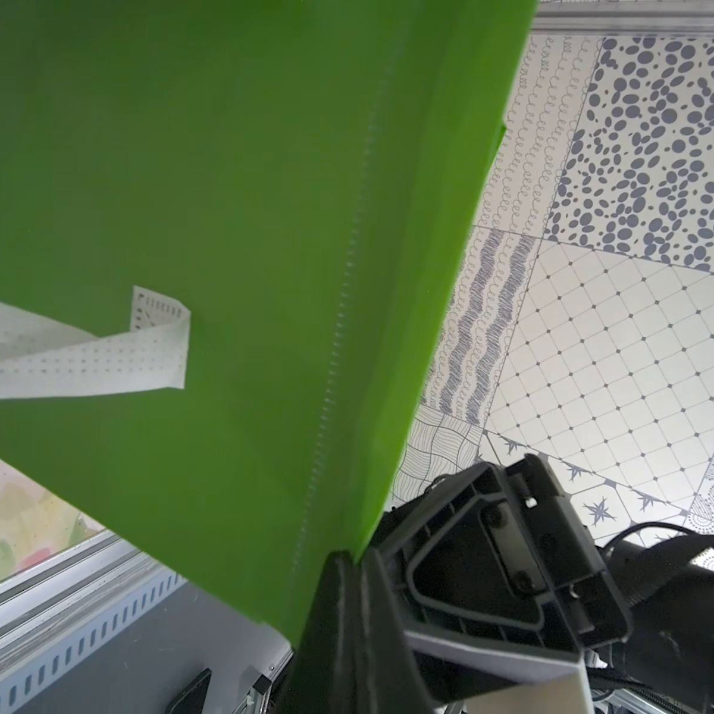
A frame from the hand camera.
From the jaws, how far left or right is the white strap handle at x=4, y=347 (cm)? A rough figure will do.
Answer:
8 cm to the left
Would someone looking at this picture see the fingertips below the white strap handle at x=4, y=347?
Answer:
Yes
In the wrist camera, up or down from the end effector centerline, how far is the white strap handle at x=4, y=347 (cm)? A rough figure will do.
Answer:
4 cm up
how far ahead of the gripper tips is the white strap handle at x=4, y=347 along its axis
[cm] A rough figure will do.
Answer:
Roughly 2 cm
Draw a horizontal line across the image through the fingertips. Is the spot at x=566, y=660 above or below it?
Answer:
Below
